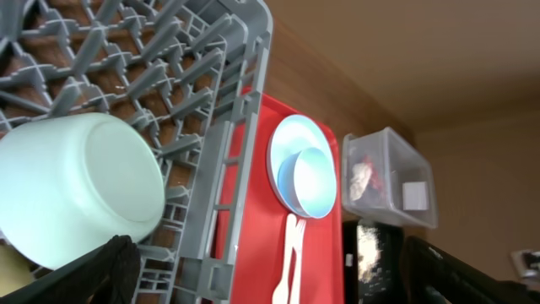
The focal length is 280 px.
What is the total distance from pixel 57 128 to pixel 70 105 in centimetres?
6.2

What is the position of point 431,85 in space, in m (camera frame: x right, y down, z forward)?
(0.452, -0.188, 0.762)

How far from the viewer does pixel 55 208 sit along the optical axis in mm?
156

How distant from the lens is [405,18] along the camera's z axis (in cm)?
53.7

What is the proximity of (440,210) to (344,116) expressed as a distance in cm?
59.0

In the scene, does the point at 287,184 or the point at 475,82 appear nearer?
the point at 287,184

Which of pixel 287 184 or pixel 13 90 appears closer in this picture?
pixel 13 90

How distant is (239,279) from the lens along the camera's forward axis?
0.369 meters

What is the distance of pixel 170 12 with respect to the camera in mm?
318

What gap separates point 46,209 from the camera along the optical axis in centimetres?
15.5

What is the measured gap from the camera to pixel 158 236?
30.1cm

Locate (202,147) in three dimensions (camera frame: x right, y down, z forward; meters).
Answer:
(-0.087, -0.007, 0.347)

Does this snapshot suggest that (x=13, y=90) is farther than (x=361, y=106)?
No

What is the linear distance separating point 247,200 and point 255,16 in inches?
10.11

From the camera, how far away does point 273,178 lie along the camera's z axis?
0.435m

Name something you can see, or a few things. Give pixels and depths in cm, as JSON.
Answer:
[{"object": "green bowl", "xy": [72, 190], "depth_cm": 15.8}]

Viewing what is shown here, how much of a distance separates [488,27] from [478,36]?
2.6 cm

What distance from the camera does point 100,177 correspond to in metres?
0.171
